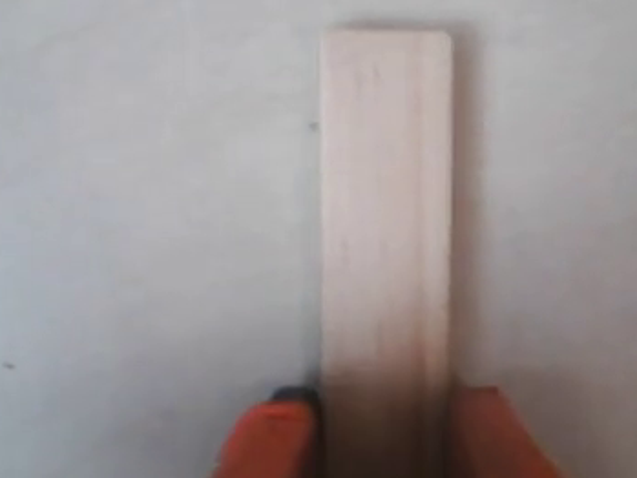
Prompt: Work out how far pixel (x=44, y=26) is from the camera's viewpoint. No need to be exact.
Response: 12 centimetres

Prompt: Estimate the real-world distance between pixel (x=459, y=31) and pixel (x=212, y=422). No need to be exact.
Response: 6 centimetres

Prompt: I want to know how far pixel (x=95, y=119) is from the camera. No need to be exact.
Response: 12 centimetres

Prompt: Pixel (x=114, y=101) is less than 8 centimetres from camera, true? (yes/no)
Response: No

